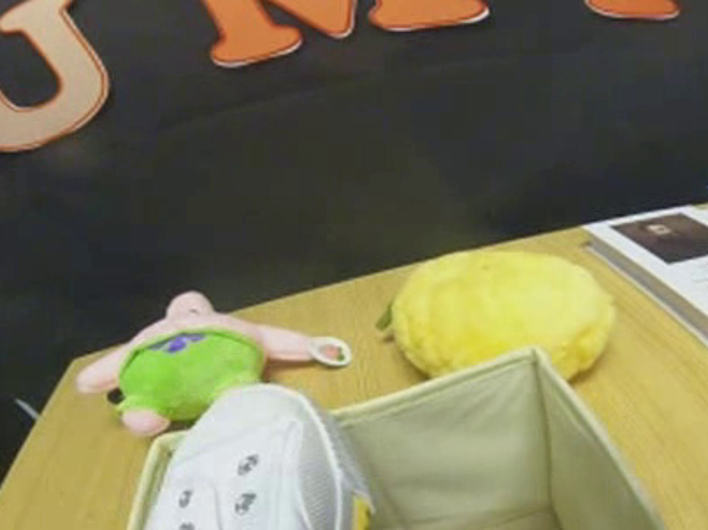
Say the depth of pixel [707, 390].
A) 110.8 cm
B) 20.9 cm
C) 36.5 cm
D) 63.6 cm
C
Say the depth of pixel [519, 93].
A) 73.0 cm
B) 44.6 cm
A
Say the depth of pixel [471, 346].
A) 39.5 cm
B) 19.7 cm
A
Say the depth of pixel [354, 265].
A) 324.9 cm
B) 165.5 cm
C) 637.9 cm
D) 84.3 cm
D
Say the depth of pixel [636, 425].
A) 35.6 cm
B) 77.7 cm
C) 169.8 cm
A
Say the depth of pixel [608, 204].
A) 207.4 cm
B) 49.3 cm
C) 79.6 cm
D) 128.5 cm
C
